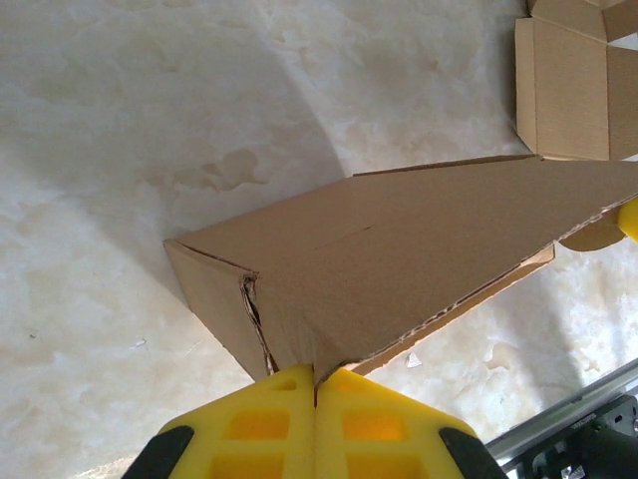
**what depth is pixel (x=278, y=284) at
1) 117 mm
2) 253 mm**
1)

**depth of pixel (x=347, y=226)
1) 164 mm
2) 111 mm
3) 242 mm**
1)

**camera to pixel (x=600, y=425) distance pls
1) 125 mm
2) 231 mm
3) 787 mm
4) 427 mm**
4)

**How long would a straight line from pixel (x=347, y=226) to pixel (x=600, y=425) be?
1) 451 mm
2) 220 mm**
1)

